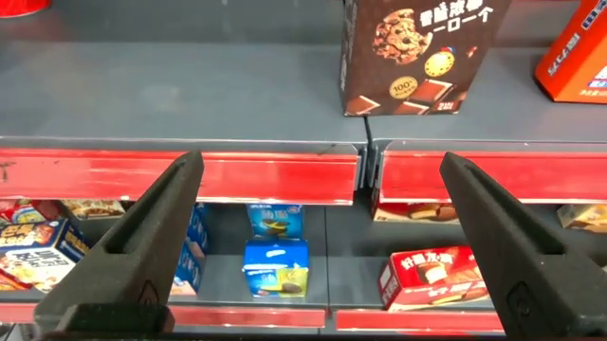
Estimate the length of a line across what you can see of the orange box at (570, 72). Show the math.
Actual size ≈ 6.1 cm
Edge pixels: (570, 19), (570, 101)
Apparent size = 101 - 19 = 82 px
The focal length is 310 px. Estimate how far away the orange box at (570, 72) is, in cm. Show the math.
Distance from the camera = focal length * actual size / apparent size = 310 * 6.1 / 82 = 23.1 cm
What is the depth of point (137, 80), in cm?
27.5
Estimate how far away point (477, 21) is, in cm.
18.1
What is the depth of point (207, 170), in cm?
23.1
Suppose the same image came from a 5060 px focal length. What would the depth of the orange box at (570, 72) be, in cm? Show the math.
Distance from the camera = focal length * actual size / apparent size = 5060 * 6.1 / 82 = 376.4 cm
